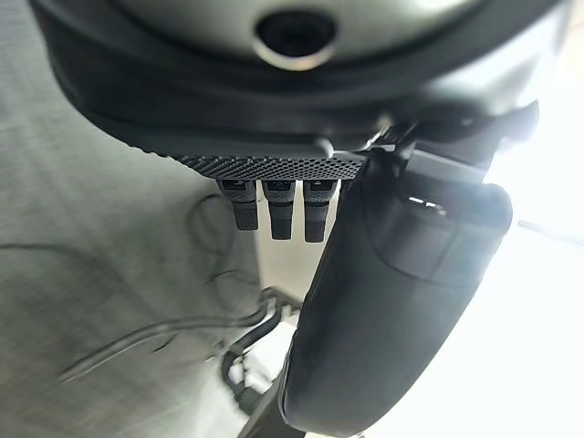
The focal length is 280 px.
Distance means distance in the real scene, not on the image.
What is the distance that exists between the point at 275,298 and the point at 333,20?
85.0cm

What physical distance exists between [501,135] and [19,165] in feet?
2.404

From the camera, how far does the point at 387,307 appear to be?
0.061 metres

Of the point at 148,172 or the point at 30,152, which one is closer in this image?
the point at 30,152

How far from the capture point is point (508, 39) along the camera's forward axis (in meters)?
0.040

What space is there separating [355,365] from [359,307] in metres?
0.017

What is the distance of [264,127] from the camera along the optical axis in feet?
0.177

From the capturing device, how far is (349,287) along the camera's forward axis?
0.062 m

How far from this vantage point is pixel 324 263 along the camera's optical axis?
0.224 feet

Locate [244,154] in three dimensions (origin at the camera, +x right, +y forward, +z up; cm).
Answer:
(-1.4, 6.3, 1.7)

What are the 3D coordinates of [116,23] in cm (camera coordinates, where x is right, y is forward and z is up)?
(-2.9, 4.2, 3.2)

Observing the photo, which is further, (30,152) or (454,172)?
(30,152)

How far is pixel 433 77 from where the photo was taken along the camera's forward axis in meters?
0.045

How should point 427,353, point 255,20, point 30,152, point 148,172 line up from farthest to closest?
point 148,172 → point 30,152 → point 427,353 → point 255,20

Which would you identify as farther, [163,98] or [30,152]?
[30,152]

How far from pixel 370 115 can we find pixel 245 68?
23mm

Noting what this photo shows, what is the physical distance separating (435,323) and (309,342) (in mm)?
31

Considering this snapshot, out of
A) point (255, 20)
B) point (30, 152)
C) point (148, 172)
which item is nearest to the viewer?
point (255, 20)

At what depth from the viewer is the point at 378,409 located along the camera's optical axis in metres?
0.075

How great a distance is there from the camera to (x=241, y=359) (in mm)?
737

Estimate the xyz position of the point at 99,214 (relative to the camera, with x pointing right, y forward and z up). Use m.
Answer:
(-0.487, 0.653, 0.036)

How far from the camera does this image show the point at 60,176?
56.6 centimetres

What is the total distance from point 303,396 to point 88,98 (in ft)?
0.287
